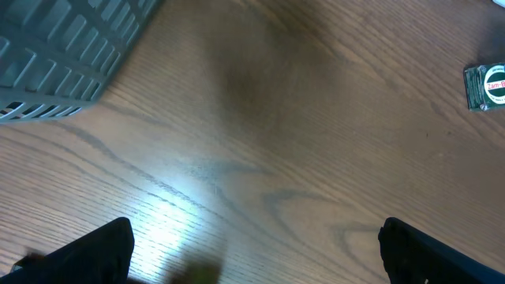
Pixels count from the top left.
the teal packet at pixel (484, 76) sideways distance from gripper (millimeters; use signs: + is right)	328
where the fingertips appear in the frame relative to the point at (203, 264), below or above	above
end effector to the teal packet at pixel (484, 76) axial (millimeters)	297
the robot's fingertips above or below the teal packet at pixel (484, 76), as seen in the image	below
